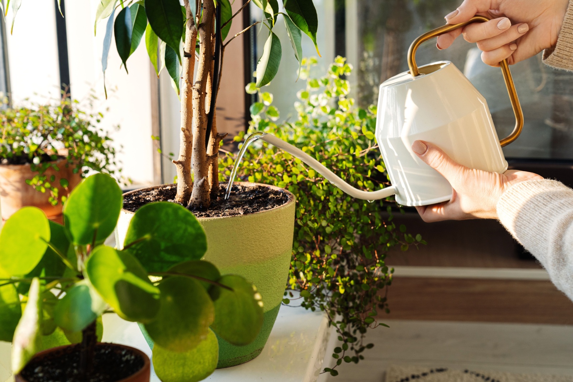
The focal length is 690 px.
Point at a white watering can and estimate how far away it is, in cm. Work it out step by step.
Location: (428, 121)
Edges: (231, 183), (513, 87)
Span in the image = √((513 − 231)² + (183 − 87)²) = 298 px
Real span ≈ 34.5 cm
Depth = focal length × real span ÷ span in the image = 690 × 34.5 ÷ 298 = 79.9 cm
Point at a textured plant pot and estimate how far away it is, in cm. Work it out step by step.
Location: (246, 259)
Edges: (241, 182), (262, 350)
Span in the image = √((262 − 241)² + (350 − 182)²) = 169 px
Real span ≈ 19.1 cm
Depth = focal length × real span ÷ span in the image = 690 × 19.1 ÷ 169 = 78.0 cm
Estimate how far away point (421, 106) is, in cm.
77.5
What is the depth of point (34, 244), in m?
0.554
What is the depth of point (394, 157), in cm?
81.6
